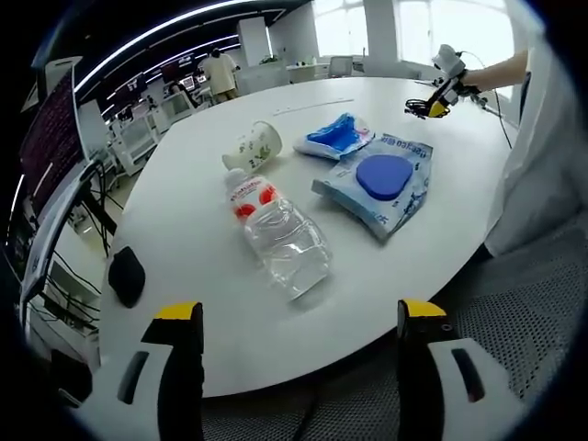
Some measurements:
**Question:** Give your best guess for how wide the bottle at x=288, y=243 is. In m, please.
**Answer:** 0.053 metres wide.

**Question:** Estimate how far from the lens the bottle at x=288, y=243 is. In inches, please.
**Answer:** Looks like 6.2 inches.

